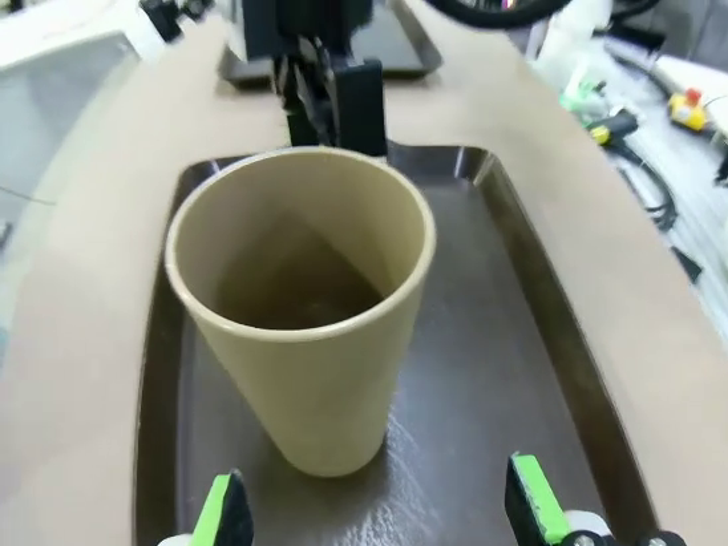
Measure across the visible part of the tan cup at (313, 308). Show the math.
True size ≈ 8.3 cm
Endpoints: (166, 269), (410, 334)
Size in pixels = √((410 - 166)² + (334 - 269)²) = 253 px
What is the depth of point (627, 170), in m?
0.754
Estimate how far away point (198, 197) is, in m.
0.157
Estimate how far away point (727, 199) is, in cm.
76.0
